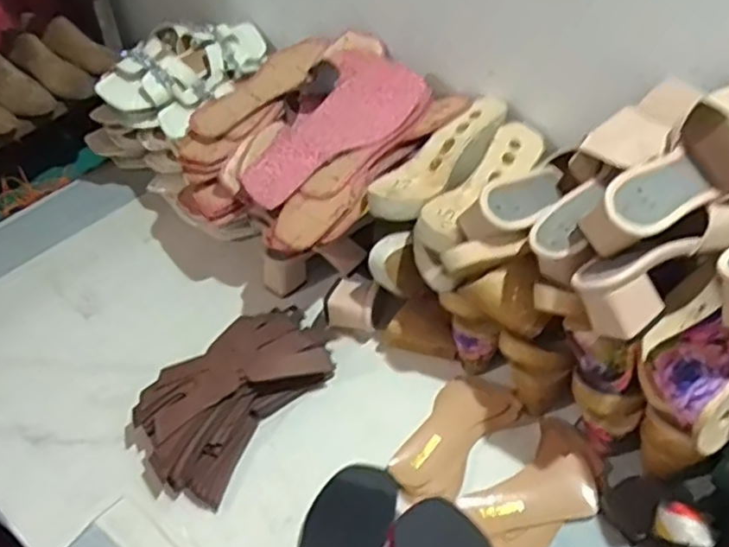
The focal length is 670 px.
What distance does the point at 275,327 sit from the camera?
0.80 metres

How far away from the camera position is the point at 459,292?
74.7 centimetres

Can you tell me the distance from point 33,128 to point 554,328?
919 millimetres

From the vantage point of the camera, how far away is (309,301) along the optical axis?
0.94 meters

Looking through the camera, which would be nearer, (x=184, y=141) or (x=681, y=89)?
(x=681, y=89)

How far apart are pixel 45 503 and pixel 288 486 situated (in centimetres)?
25.3

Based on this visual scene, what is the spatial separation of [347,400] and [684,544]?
14.76 inches

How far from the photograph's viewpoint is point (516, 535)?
690 millimetres

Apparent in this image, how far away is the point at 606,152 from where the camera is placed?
0.67 meters

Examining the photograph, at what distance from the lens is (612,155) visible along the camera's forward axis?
66.3 cm

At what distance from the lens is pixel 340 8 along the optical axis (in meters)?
1.04

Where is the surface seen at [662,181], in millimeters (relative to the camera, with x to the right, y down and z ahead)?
(256, -79, 581)

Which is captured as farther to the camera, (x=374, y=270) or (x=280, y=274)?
(x=280, y=274)

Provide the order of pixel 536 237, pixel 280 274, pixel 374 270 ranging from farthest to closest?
pixel 280 274 > pixel 374 270 > pixel 536 237

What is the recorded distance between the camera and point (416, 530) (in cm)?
59.1

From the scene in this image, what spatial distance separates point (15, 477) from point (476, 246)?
0.54 meters

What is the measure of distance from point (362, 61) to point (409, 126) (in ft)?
0.40

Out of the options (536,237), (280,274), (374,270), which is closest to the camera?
(536,237)

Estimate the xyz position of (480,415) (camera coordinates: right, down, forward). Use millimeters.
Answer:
(133, 163, 771)

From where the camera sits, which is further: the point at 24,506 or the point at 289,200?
the point at 289,200

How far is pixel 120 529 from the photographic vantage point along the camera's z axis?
2.245 feet

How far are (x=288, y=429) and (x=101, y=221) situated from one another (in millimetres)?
478

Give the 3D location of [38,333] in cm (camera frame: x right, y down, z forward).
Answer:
(-42.9, 7.8, 86.2)
